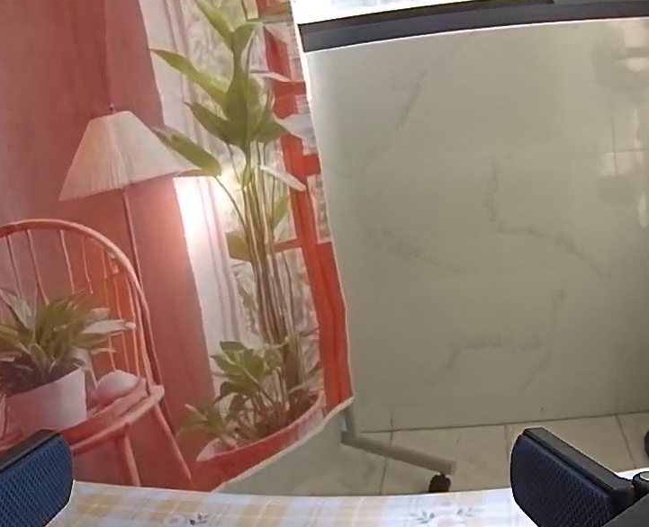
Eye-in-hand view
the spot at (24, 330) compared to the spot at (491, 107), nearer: spot at (24, 330)
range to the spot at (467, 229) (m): 1.54
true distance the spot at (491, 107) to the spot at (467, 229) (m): 0.29
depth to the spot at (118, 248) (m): 1.07
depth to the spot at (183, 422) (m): 1.19
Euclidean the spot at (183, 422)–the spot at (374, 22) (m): 1.01
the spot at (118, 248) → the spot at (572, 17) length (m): 1.11
